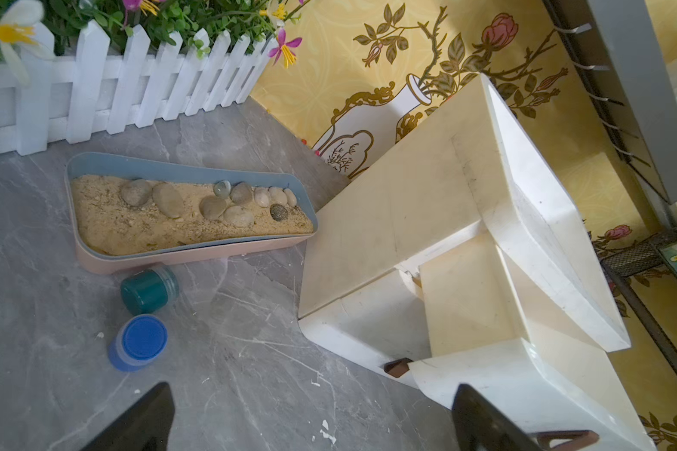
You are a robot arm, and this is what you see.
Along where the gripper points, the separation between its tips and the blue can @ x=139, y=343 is 9 centimeters.
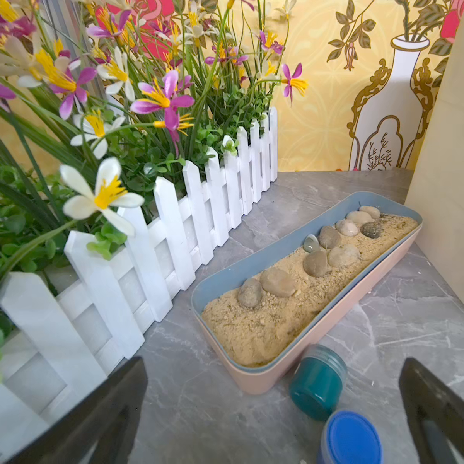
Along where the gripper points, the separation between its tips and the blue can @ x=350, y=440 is 2 centimeters.
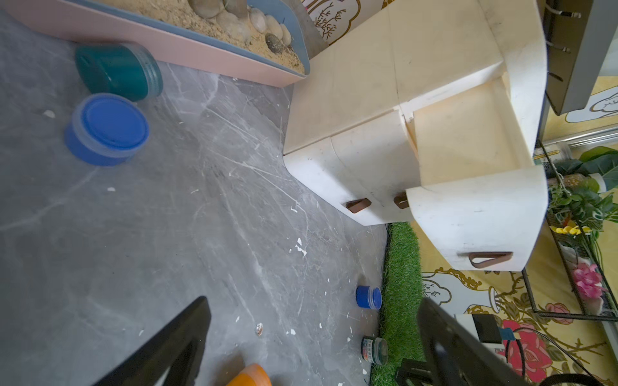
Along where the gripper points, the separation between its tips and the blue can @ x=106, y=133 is 6 centimeters.
